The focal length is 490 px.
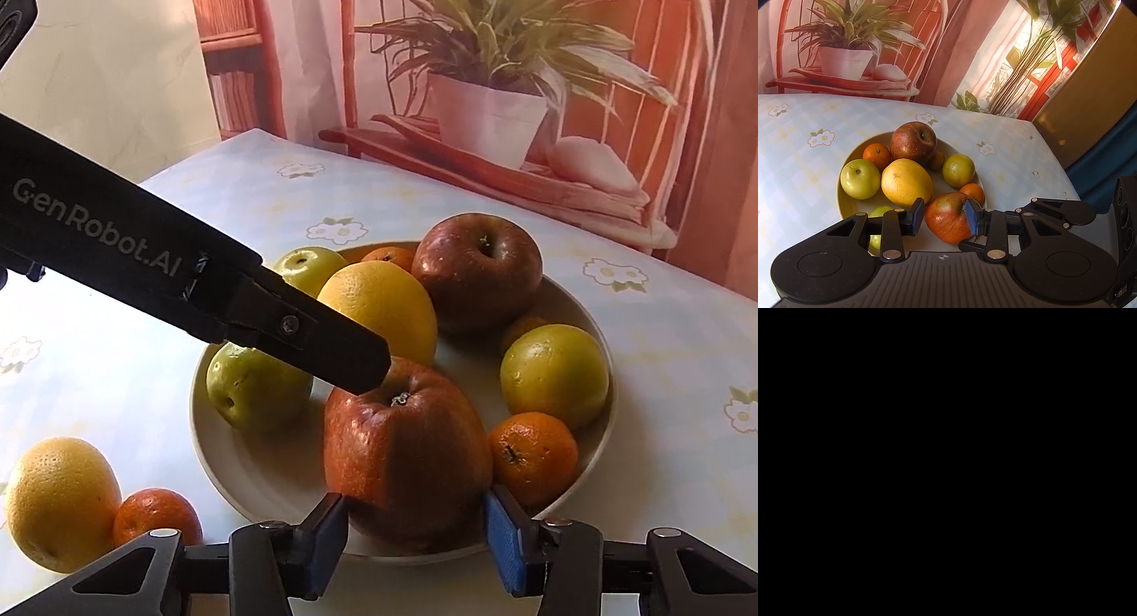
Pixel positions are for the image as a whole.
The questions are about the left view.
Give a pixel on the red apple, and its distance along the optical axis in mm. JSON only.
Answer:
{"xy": [405, 451], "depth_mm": 124}

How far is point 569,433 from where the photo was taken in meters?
0.17

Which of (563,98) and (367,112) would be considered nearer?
(563,98)

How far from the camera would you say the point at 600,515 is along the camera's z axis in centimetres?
18.0

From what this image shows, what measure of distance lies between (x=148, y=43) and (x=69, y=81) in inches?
7.24

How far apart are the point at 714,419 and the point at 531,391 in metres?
0.12

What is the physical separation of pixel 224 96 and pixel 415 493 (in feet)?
2.54

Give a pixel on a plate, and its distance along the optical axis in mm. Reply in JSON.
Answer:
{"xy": [265, 471], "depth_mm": 208}

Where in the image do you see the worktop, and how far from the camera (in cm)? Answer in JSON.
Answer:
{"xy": [740, 332], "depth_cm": 25.9}

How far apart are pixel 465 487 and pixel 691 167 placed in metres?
0.39

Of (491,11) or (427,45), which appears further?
(427,45)

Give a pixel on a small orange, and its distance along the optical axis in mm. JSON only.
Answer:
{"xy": [532, 455], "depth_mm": 168}

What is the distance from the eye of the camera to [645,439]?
20.6 centimetres

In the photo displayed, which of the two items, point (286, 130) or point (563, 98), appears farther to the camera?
point (286, 130)

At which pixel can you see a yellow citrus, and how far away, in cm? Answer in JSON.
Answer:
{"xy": [60, 501], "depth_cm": 15.7}

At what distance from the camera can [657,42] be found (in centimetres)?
32.6

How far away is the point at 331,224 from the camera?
38.3 centimetres

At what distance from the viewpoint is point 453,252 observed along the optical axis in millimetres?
232

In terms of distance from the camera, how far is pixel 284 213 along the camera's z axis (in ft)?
1.33

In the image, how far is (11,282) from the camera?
1.307ft

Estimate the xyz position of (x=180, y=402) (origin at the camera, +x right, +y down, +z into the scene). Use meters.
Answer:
(-0.109, 0.048, 0.255)

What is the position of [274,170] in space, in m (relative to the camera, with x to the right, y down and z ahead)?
(-0.105, -0.140, 0.487)
